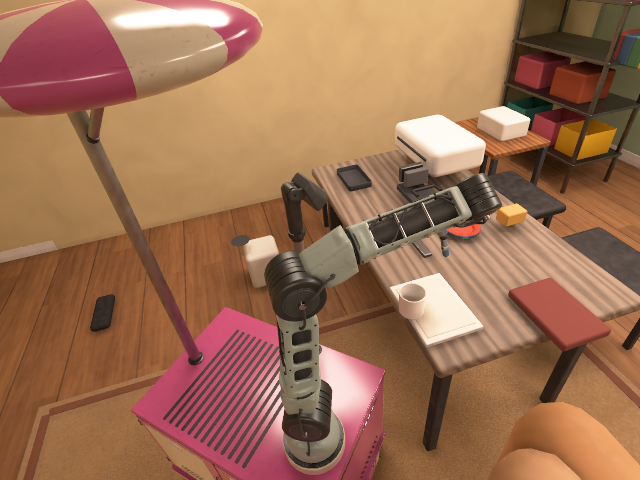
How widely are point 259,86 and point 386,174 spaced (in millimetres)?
1389

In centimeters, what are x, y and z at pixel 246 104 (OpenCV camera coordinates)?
(-57.0, -105.1, 296.2)

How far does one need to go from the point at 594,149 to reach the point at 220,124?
293.5 cm

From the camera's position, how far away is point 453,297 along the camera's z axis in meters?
1.37

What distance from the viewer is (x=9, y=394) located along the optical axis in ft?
7.00

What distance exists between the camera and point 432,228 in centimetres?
74.3

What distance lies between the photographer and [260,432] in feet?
4.01

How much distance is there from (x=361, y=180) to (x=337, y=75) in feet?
4.42

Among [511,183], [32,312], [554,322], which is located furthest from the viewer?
[32,312]

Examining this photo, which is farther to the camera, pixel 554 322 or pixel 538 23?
pixel 538 23

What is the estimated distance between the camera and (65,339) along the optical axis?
7.917 feet

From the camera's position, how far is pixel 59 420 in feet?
6.45

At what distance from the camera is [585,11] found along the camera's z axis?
334.3 centimetres

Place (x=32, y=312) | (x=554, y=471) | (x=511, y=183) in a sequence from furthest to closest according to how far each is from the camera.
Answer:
1. (x=32, y=312)
2. (x=511, y=183)
3. (x=554, y=471)

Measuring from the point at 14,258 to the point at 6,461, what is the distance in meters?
1.86

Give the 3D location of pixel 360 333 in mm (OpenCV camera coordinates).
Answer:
(236, 546, 2228)

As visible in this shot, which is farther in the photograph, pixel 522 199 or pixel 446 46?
pixel 446 46

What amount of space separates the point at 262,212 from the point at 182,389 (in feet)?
7.03

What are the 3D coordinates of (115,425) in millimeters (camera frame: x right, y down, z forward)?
(-1027, 932, 1918)

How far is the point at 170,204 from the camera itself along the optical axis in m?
3.25

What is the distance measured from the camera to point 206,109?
289.7 centimetres

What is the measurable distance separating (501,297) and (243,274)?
1824 millimetres

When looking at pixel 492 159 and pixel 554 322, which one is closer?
pixel 554 322
